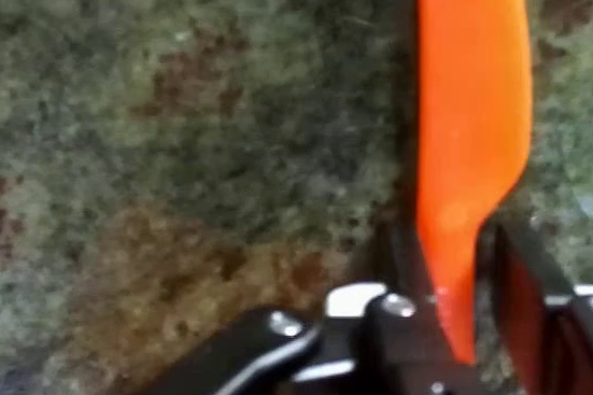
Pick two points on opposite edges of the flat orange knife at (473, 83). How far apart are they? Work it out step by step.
Physical size ≈ 2.2 cm
Edge pixels: (418, 84), (532, 82)
Size in the image = √((532 − 418)² + (84 − 82)²) = 114 px
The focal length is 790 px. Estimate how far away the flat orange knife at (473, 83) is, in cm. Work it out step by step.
Depth = focal length × physical size ÷ size in the image = 790 × 2.2 ÷ 114 = 15.2 cm
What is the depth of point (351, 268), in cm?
17.1
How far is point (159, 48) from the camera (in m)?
0.151
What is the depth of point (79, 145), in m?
0.156
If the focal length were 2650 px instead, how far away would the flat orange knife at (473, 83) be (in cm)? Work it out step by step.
Depth = focal length × physical size ÷ size in the image = 2650 × 2.2 ÷ 114 = 51.1 cm
